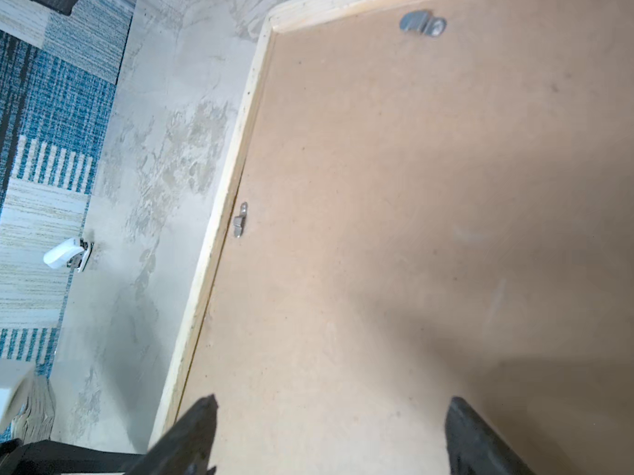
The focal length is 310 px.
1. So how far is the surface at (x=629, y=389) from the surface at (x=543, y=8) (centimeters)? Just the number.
12.3
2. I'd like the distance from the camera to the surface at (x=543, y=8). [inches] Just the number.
4.4
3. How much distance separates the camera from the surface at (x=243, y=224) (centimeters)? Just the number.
21.6
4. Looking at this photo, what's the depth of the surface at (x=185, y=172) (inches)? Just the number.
12.3
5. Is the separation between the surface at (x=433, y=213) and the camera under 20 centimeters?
yes
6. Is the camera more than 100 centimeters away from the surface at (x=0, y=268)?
no
